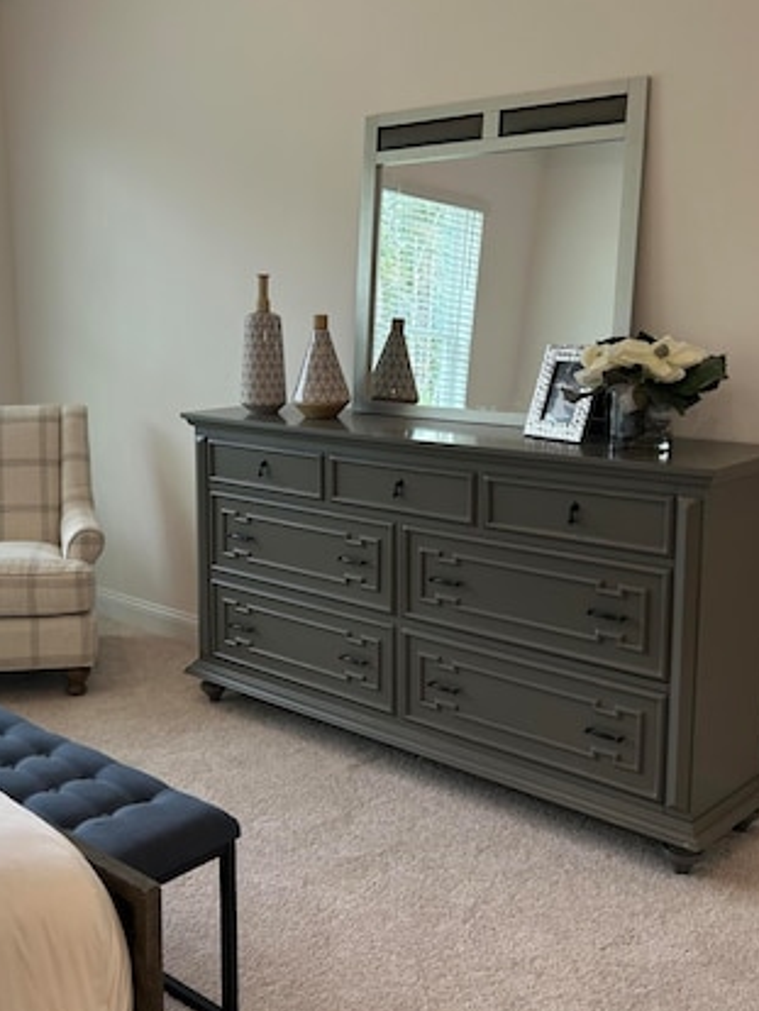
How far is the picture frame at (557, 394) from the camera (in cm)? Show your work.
Endpoints: (576, 346), (552, 441)
Physical size ~ 26.2 cm
Size in the image = sqrt((576 - 552)**2 + (441 - 346)**2) = 98 px
Focal length ~ 1130 px
Depth = focal length * physical size / size in the image = 1130 * 26.2 / 98 = 302.1 cm
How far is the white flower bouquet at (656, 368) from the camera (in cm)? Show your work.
Endpoints: (580, 359), (727, 379)
Physical size ~ 35.8 cm
Size in the image = sqrt((727 - 580)**2 + (379 - 359)**2) = 148 px
Depth = focal length * physical size / size in the image = 1130 * 35.8 / 148 = 273.3 cm
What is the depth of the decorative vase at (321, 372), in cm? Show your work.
Endpoints: (328, 316), (303, 417)
Physical size ~ 32.3 cm
Size in the image = sqrt((328 - 303)**2 + (417 - 316)**2) = 104 px
Depth = focal length * physical size / size in the image = 1130 * 32.3 / 104 = 351.0 cm
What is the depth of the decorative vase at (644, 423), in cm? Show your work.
Endpoints: (633, 384), (633, 457)
Physical size ~ 18.4 cm
Size in the image = 457 - 384 = 73 px
Depth = focal length * physical size / size in the image = 1130 * 18.4 / 73 = 284.8 cm
